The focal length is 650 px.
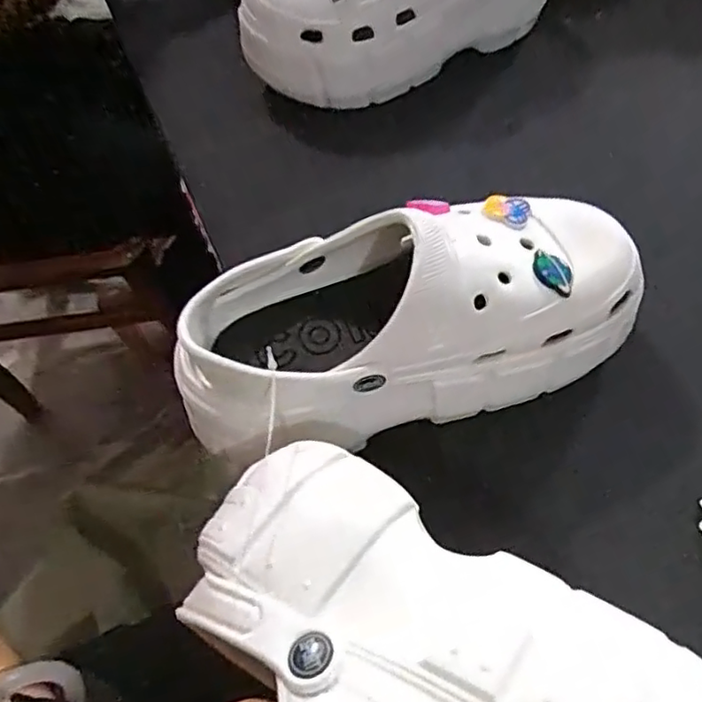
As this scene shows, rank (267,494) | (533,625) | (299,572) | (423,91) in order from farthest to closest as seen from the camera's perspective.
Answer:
(423,91), (267,494), (299,572), (533,625)

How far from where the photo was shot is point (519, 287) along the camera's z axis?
0.31 m

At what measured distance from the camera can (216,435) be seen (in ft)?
1.09

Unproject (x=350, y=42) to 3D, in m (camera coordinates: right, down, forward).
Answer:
(0.002, -0.221, 0.480)

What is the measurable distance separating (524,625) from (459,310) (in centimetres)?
14.2

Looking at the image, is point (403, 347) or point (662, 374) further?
point (662, 374)

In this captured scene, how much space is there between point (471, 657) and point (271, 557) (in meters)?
0.08

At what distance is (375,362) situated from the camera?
29.7 cm

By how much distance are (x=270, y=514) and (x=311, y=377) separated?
6.6 cm

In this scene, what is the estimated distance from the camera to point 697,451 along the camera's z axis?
328mm

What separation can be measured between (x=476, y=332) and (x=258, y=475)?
0.12 metres

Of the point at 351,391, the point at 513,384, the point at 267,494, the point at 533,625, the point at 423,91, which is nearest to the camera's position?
the point at 533,625

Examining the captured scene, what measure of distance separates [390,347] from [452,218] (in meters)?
0.08

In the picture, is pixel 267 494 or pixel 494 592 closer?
pixel 494 592

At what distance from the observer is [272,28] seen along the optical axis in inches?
19.71

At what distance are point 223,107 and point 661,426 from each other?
40.3 cm

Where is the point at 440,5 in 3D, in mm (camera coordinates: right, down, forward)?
(67, -250, 478)

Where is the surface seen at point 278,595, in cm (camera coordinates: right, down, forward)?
(-2.6, 9.0, 23.9)

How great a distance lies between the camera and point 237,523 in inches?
10.51

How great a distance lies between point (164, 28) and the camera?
75.9 centimetres

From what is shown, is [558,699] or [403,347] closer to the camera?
[558,699]

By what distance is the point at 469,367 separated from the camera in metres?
0.32

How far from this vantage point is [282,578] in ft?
0.80
